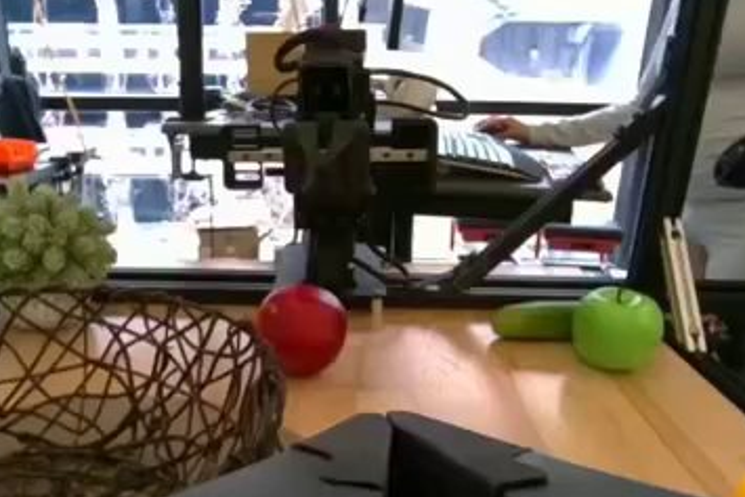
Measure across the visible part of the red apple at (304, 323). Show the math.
True size ~ 8.1 cm
Edge pixels: (281, 288), (330, 363)
Size in the image = sqrt((330 - 281)**2 + (363 - 288)**2) = 90 px
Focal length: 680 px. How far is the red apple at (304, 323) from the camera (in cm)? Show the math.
Distance = focal length * true size / size in the image = 680 * 8.1 / 90 = 61.2 cm
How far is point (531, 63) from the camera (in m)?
2.653
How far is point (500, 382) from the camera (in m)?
0.615
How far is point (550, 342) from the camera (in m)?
0.703
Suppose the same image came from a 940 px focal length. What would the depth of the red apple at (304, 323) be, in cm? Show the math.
Distance = focal length * true size / size in the image = 940 * 8.1 / 90 = 84.6 cm
